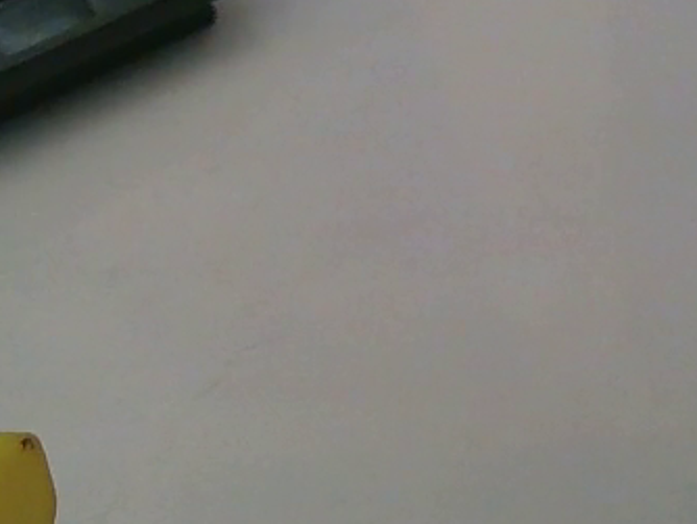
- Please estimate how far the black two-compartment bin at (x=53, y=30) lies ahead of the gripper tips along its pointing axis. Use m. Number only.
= 0.186
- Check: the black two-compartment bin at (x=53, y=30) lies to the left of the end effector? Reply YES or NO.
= YES
